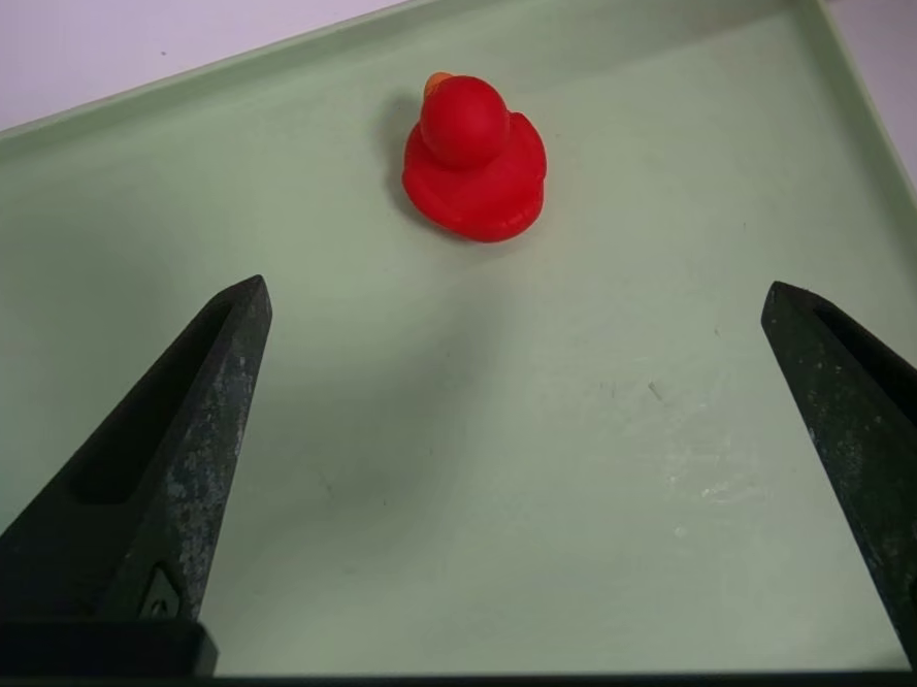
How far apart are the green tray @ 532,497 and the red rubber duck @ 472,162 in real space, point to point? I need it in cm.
~10.9 centimetres
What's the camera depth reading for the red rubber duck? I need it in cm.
~20.2 centimetres
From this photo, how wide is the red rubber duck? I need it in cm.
~4.5 centimetres
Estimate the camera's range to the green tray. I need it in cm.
~21.7 centimetres
